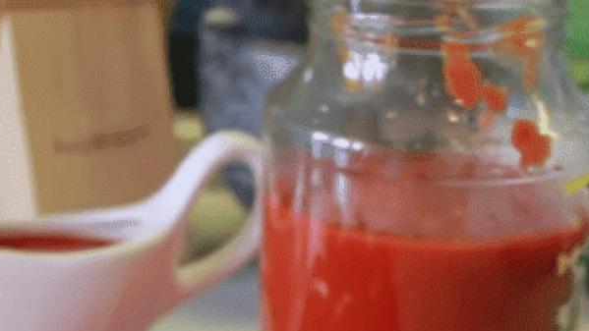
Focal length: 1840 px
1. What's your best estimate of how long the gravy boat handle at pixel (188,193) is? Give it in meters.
0.060 m
